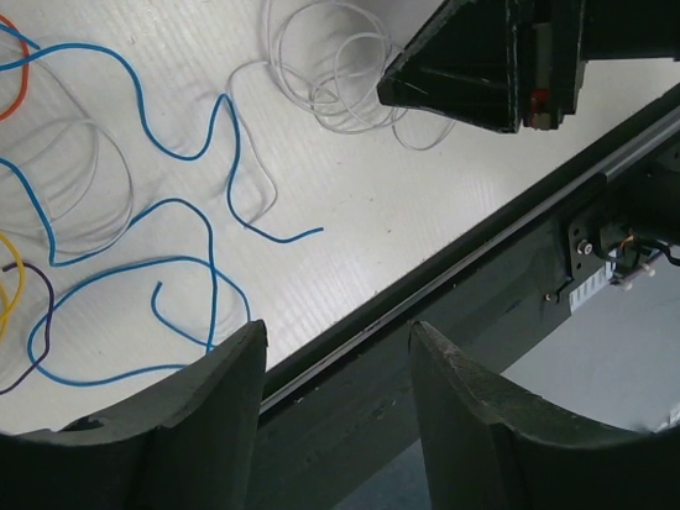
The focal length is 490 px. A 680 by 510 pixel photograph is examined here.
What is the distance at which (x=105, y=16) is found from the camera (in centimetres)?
21.5

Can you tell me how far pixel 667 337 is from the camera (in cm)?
62.6

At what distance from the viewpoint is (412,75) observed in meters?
0.243

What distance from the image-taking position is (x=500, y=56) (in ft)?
0.698

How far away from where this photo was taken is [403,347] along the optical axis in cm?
38.3

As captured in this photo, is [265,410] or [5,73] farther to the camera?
[265,410]

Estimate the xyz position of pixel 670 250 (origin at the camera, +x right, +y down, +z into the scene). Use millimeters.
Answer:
(302, -5, 437)

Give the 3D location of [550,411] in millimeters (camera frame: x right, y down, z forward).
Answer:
(34, 26, 78)

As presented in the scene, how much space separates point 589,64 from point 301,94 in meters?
0.242

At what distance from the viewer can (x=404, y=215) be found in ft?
1.114

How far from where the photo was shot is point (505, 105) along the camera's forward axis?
227 millimetres

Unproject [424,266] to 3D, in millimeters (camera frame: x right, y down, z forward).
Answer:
(64, 9, 369)

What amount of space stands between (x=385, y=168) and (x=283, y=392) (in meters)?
0.173

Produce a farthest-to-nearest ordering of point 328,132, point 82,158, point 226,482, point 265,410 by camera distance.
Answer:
point 265,410 > point 328,132 > point 82,158 > point 226,482

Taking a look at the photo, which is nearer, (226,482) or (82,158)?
(226,482)

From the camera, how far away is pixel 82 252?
0.802 feet

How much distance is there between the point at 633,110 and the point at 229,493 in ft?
1.510

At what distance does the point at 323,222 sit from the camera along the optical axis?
1.015 ft

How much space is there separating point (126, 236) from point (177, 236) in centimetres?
2.6

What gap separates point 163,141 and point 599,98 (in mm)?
341

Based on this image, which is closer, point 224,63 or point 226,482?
point 226,482

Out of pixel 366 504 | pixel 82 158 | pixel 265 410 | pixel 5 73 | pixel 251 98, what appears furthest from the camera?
pixel 366 504

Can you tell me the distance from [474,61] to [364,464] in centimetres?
33.3
